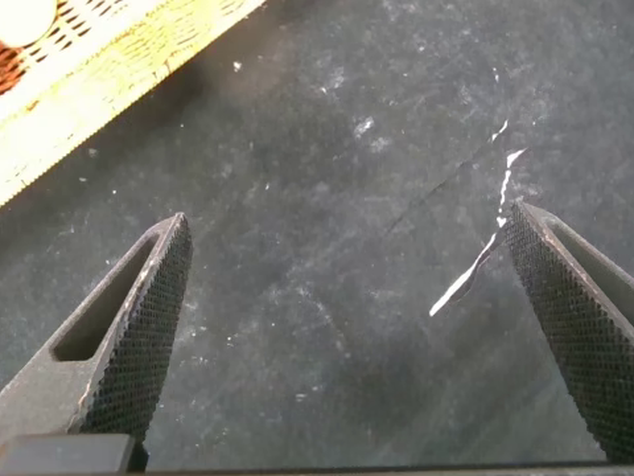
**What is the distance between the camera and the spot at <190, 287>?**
0.249 meters

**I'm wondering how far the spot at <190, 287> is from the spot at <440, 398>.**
0.165 meters

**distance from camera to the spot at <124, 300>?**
0.081 meters

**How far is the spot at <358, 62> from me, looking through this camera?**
0.278 meters

